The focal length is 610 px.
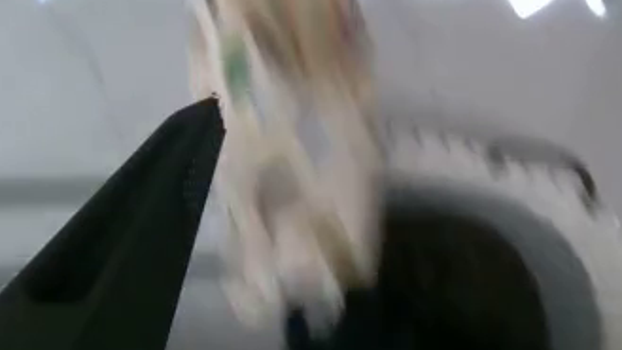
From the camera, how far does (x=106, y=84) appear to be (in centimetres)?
119.0

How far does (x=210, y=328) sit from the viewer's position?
1105 millimetres

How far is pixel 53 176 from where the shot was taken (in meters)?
1.147

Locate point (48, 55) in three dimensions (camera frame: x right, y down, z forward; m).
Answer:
(-0.475, -0.221, 1.194)

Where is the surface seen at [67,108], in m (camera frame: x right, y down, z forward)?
(-0.432, -0.122, 1.176)

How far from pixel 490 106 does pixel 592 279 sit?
508 mm

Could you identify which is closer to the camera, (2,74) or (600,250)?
(600,250)

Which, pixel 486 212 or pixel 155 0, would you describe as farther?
pixel 155 0

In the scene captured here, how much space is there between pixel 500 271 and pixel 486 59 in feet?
1.562

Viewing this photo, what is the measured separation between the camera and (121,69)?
1.199 metres

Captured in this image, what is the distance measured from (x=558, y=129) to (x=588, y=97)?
0.111m

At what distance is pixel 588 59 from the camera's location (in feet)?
4.249

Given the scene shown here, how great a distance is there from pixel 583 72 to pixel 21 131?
3.676 feet

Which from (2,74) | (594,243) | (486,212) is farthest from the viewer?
(2,74)

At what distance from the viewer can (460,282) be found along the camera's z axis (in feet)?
3.581

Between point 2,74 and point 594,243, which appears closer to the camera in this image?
point 594,243

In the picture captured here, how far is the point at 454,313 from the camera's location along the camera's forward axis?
3.589 feet

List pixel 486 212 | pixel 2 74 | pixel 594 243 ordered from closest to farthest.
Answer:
1. pixel 594 243
2. pixel 486 212
3. pixel 2 74

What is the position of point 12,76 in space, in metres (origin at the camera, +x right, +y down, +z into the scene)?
(-0.530, -0.180, 1.182)

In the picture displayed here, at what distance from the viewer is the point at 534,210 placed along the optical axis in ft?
2.809

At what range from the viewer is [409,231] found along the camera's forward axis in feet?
3.459

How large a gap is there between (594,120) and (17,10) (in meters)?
1.171

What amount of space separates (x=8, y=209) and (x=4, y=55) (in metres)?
0.282
